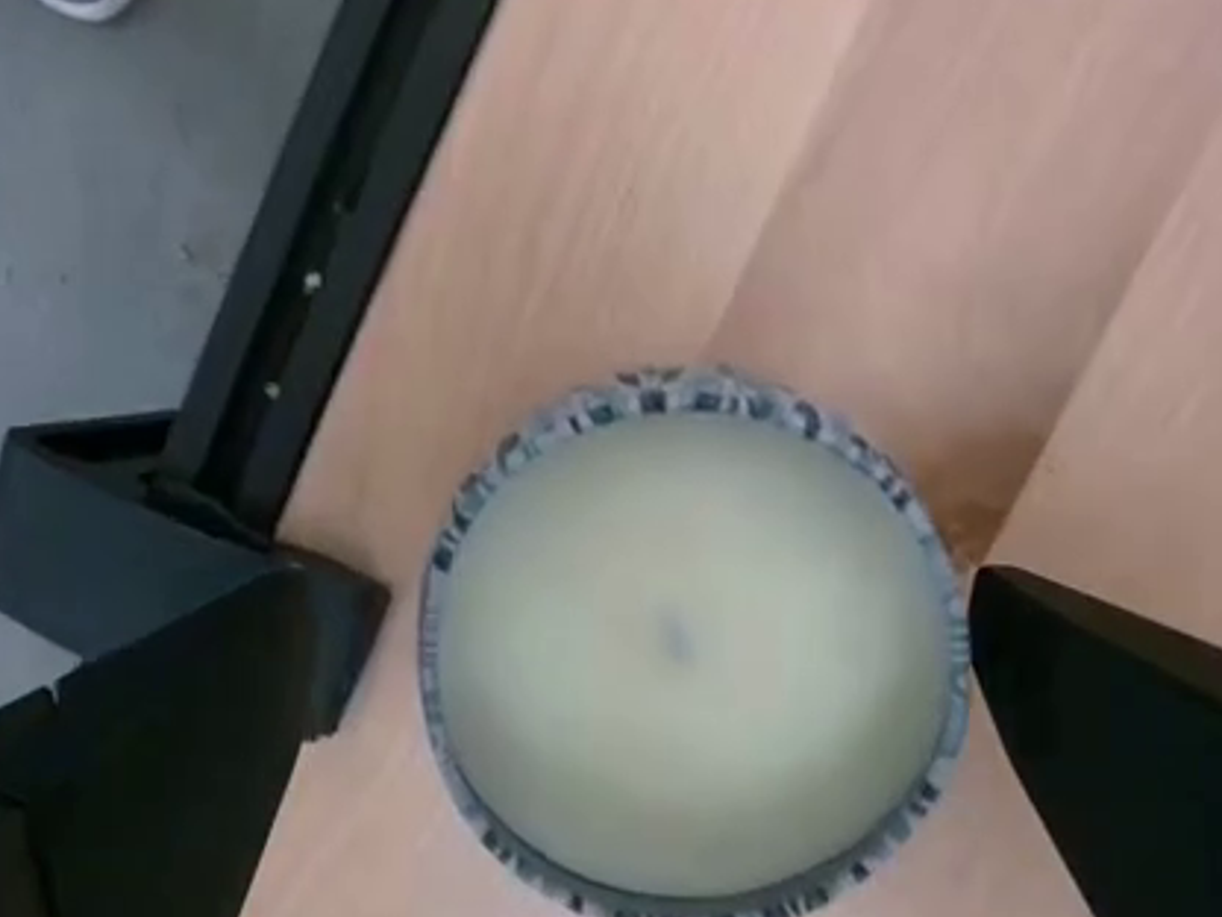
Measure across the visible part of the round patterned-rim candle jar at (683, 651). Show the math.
Physical span ~ 5.7 cm
Opposite edges: (421, 651), (967, 651)
Span in the image = 967 - 421 = 546 px
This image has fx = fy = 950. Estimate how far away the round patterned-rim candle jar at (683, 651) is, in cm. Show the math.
Depth = focal length * physical span / span in the image = 950 * 5.7 / 546 = 9.9 cm
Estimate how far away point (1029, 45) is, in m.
0.12
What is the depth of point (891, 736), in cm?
10.0
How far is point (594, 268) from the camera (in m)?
0.13
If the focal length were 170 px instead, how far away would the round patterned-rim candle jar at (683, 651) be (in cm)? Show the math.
Depth = focal length * physical span / span in the image = 170 * 5.7 / 546 = 1.8 cm
